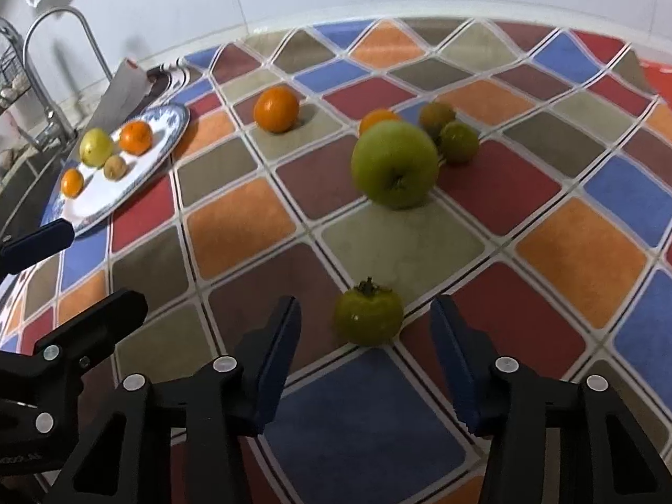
To place the large green apple at the small green persimmon, would a person move it down or up in the picture?
Answer: Down.
To get to the large green apple in this view, which way must the plate at pixel [172, 127] slide, left or right?
Answer: Right.
When the plate at pixel [172, 127] is moved to the small green persimmon, does it go right or left in the photo?
Answer: Right.
Does the small green persimmon span more than 5.7 centimeters in width?
Answer: No.
Is the large green apple supposed to come closer to the camera or go farther from the camera to get to the plate at pixel [172, 127]?
Answer: Farther.
compared to the plate at pixel [172, 127], is the small green persimmon closer to or farther from the camera?
Answer: Closer.
Considering only the vertical axis of the image, is the plate at pixel [172, 127] down or up from the small green persimmon?
Answer: Up.
